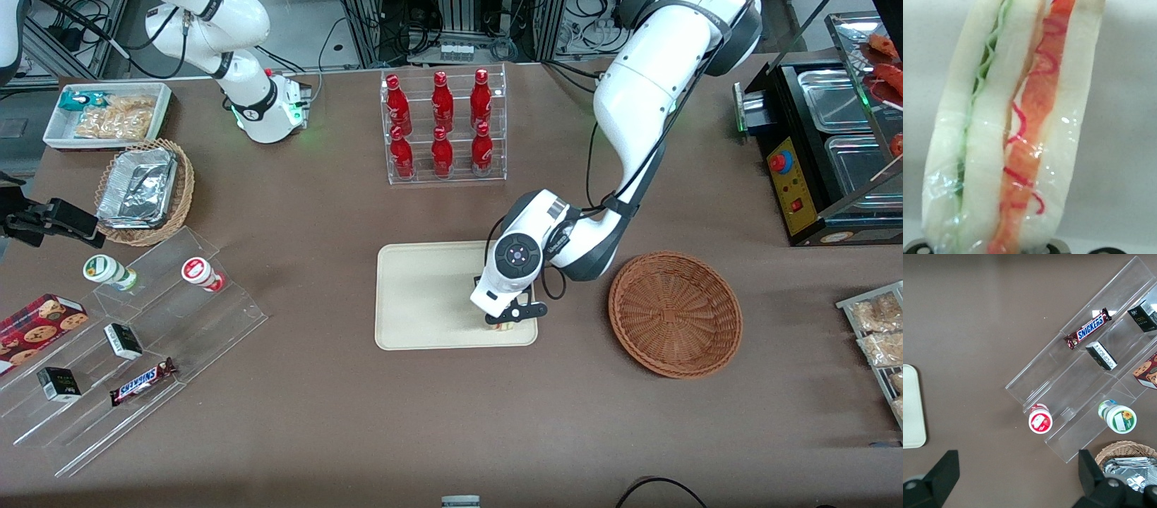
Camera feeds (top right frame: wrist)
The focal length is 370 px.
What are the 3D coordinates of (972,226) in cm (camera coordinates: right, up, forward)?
(-1.7, -2.8, 10.6)

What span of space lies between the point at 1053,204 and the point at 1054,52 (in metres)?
0.05

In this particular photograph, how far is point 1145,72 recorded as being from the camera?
19.2cm

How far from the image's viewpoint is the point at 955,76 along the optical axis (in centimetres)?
11.7

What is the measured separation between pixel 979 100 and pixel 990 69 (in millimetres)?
11

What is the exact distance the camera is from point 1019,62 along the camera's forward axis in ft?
0.38

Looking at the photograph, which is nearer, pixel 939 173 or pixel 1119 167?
pixel 939 173

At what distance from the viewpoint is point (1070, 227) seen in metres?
0.23

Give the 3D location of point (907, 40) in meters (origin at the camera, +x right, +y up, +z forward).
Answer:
(-0.064, 0.045, 0.187)

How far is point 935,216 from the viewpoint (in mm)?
109

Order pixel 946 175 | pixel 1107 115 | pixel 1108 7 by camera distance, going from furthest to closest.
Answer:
pixel 1107 115 > pixel 1108 7 > pixel 946 175

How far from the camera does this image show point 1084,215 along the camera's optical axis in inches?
9.01

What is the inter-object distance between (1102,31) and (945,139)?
10.9cm

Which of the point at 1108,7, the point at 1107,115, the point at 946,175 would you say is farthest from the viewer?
the point at 1107,115

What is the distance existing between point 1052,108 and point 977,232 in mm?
43

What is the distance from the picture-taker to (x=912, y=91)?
19.9 centimetres

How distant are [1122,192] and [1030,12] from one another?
0.14 meters

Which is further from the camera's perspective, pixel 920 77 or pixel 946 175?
pixel 920 77

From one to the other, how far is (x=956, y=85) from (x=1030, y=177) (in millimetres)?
38

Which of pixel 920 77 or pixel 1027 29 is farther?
pixel 920 77

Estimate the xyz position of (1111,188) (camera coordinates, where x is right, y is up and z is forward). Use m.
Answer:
(0.049, -0.036, 0.221)

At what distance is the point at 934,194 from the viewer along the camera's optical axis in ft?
0.36

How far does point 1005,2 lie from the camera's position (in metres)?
0.12
